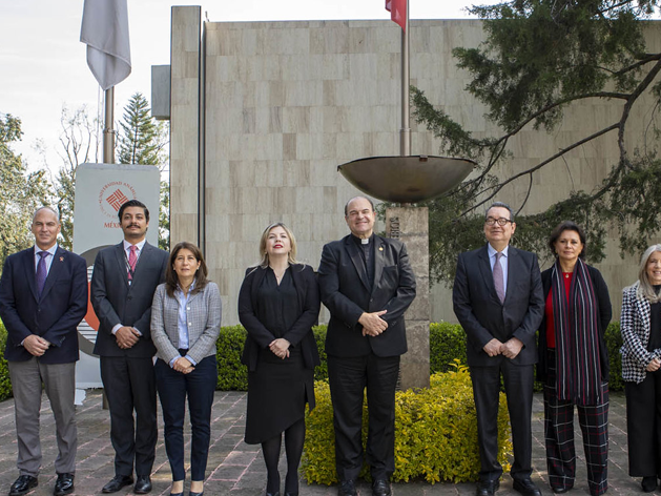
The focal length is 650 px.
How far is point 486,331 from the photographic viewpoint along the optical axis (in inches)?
156

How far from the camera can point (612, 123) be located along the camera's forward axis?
33.1 ft

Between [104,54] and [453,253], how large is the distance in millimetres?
4846

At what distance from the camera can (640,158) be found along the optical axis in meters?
9.50

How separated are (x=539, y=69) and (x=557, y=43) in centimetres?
41

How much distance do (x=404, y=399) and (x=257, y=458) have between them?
1.42 m

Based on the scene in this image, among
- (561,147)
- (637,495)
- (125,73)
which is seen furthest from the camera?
(561,147)

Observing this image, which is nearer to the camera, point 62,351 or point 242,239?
point 62,351

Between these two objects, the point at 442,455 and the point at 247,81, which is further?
the point at 247,81

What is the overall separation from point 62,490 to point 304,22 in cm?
837

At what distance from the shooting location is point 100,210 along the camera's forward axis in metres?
6.68

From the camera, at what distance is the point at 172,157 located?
1092 centimetres

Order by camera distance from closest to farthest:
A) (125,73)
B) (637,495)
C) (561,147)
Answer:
(637,495), (125,73), (561,147)

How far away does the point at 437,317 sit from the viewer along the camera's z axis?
10563mm

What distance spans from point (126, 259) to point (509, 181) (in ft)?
21.4

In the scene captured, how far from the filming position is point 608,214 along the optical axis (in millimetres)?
8287

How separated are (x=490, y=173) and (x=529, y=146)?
78cm

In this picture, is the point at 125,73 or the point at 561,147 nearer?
the point at 125,73

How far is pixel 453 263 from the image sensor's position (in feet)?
28.9

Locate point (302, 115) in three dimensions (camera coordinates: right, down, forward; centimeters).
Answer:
(-45, -220, 1077)

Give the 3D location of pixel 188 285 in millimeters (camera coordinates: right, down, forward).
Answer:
(-891, 234, 4263)

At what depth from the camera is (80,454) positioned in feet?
17.9

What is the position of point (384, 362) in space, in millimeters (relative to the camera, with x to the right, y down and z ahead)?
(338, 707, 4034)
